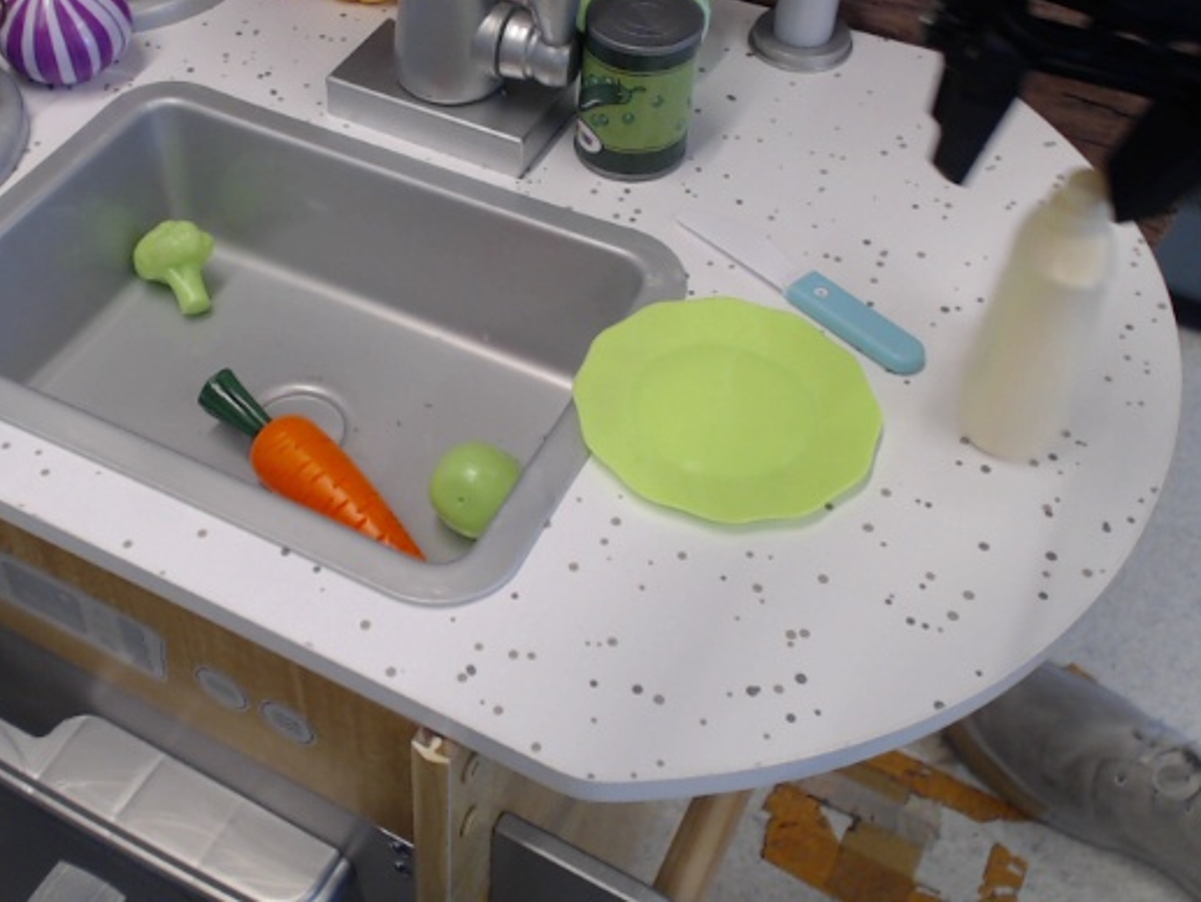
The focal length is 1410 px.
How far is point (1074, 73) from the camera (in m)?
0.373
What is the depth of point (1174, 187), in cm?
38.7
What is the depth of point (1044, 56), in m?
0.371
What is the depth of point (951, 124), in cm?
38.4
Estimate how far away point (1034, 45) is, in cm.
36.6
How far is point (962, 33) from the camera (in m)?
0.369
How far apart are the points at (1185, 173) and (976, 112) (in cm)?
6.0
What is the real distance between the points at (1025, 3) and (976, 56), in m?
0.018
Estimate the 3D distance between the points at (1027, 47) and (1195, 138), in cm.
5.4
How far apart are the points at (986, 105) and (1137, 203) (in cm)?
5.9
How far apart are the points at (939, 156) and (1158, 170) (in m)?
0.058
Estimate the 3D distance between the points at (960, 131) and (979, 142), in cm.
0.7
